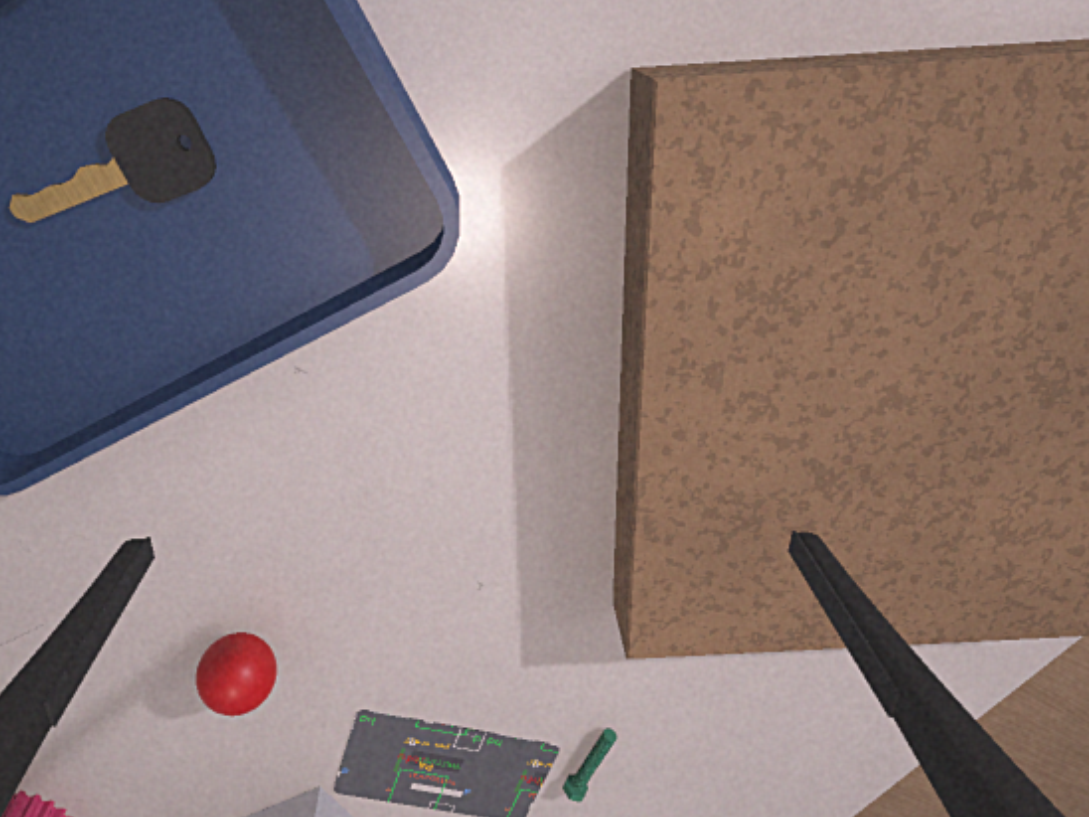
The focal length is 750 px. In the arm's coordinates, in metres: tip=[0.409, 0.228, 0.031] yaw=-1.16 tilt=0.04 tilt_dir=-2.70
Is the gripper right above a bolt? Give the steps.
Bolt: pixel (589, 766)
Going straight down, the gripper lands at: (470, 299)
Offset right in the picture ≈ 0.048 m
Offset up in the picture ≈ -0.204 m
Picture right, in the arm's axes = (cos(yaw), sin(yaw)) = (cos(-1.16), sin(-1.16)) = (0.399, -0.917)
Picture up, in the arm's axes = (-sin(yaw), cos(yaw)) = (0.917, 0.399)
Move = offset right * picture right + offset up * picture up = 0.048 * (0.399, -0.917) + (-0.204) * (0.917, 0.399) = (-0.168, -0.125) m
New position = tip + move = (0.409, 0.228) + (-0.168, -0.125) = (0.241, 0.103) m
Length of the move = sqrt((-0.168)^2 + (-0.125)^2) = 0.209 m
Lined up (within 0.02 m)? 0.209 >= 0.02, so no
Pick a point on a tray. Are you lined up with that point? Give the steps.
Tray: pixel (120, 271)
Going straight down, the gripper lands at: (470, 299)
Offset right in the picture ≈ -0.098 m
Offset up in the picture ≈ 0.010 m
Picture right, in the arm's axes = (cos(yaw), sin(yaw)) = (cos(-1.16), sin(-1.16)) = (0.399, -0.917)
Picture up, in the arm's axes = (-sin(yaw), cos(yaw)) = (0.917, 0.399)
Move = offset right * picture right + offset up * picture up = -0.098 * (0.399, -0.917) + 0.010 * (0.917, 0.399) = (-0.030, 0.094) m
New position = tip + move = (0.409, 0.228) + (-0.030, 0.094) = (0.379, 0.322) m
Length of the move = sqrt((-0.030)^2 + 0.094^2) = 0.099 m
Lined up (within 0.02 m)? 0.099 >= 0.02, so no
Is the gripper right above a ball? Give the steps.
Ball: pixel (235, 674)
Going straight down, the gripper lands at: (470, 299)
Offset right in the picture ≈ -0.081 m
Offset up in the picture ≈ -0.129 m
Picture right, in the arm's axes = (cos(yaw), sin(yaw)) = (cos(-1.16), sin(-1.16)) = (0.399, -0.917)
Picture up, in the arm's axes = (-sin(yaw), cos(yaw)) = (0.917, 0.399)
Move = offset right * picture right + offset up * picture up = -0.081 * (0.399, -0.917) + (-0.129) * (0.917, 0.399) = (-0.151, 0.023) m
New position = tip + move = (0.409, 0.228) + (-0.151, 0.023) = (0.258, 0.251) m
Length of the move = sqrt((-0.151)^2 + 0.023^2) = 0.153 m
Lined up (within 0.02 m)? 0.153 >= 0.02, so no
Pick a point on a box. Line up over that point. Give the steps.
Box: pixel (867, 346)
Going straight down, the gripper lands at: (470, 299)
Offset right in the picture ≈ 0.105 m
Offset up in the picture ≈ -0.004 m
Picture right, in the arm's axes = (cos(yaw), sin(yaw)) = (cos(-1.16), sin(-1.16)) = (0.399, -0.917)
Picture up, in the arm's axes = (-sin(yaw), cos(yaw)) = (0.917, 0.399)
Move = offset right * picture right + offset up * picture up = 0.105 * (0.399, -0.917) + (-0.004) * (0.917, 0.399) = (0.038, -0.098) m
New position = tip + move = (0.409, 0.228) + (0.038, -0.098) = (0.447, 0.130) m
Length of the move = sqrt(0.038^2 + (-0.098)^2) = 0.105 m
Lined up before moving (within 0.02 m)? 0.105 >= 0.02, so no
